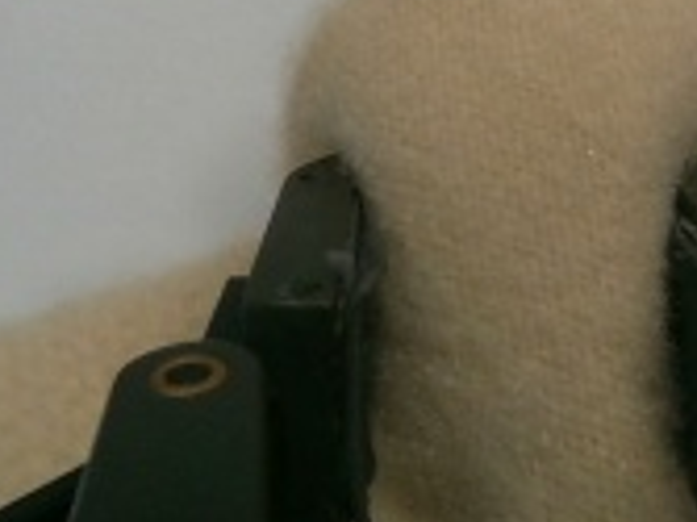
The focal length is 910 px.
**Who's farther from the camera here, pixel (411, 110) or pixel (252, 39)?**
pixel (252, 39)

**Estimate how far from the lens pixel (411, 177) is. Give it in centimeters. Just the number.**
8.7

**Between pixel (202, 102) and pixel (14, 315), what's the distance, in centimeters? Just the number.**
4.3

**How far would I have to move to get from pixel (411, 110) to pixel (411, 177) in a straight line, in centimeters? Just the number.**
0.7

**distance pixel (477, 252) and pixel (252, 39)
Give it in centimeters. Just the number.**
8.1

